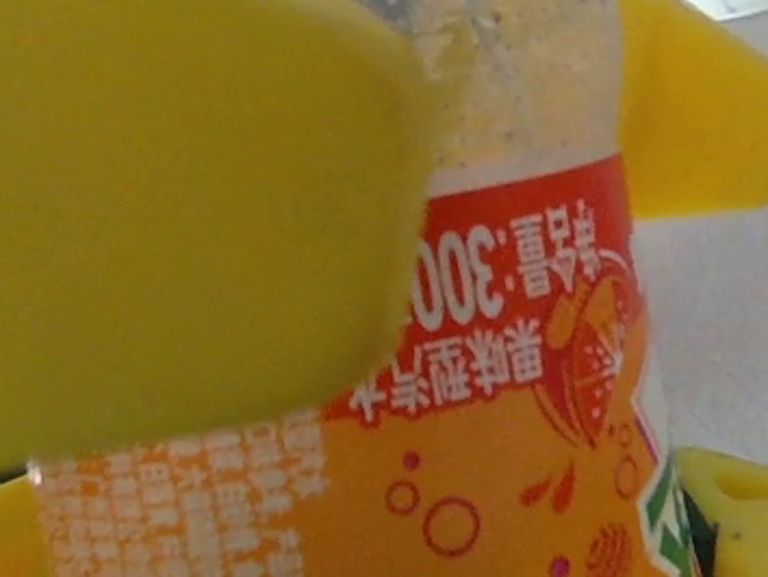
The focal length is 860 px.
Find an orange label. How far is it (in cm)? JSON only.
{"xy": [465, 523], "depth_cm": 5.7}
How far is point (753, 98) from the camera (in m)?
0.114
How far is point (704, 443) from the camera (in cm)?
35.0
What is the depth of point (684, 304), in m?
0.391
